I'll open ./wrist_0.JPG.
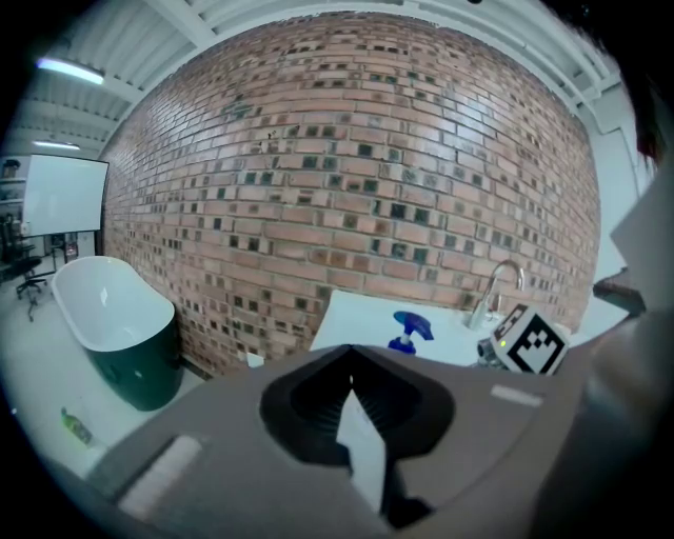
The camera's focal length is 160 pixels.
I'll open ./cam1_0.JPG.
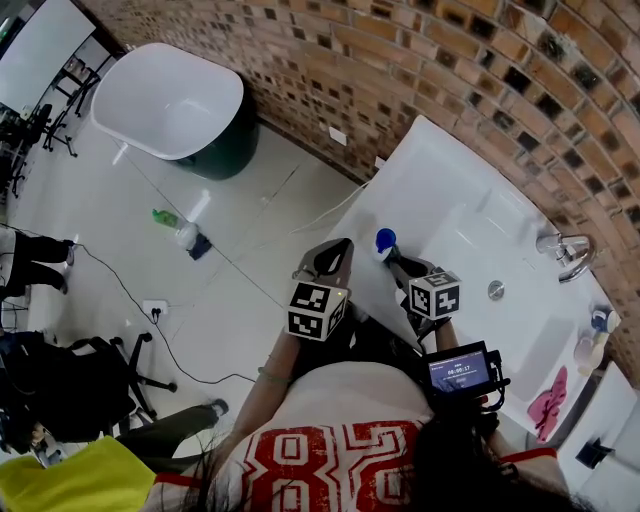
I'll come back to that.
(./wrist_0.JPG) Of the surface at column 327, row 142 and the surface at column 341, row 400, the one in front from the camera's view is the surface at column 341, row 400.
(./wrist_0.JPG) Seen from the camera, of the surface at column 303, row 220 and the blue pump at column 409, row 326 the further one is the surface at column 303, row 220.
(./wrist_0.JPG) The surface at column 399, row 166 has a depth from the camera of 42.5cm.
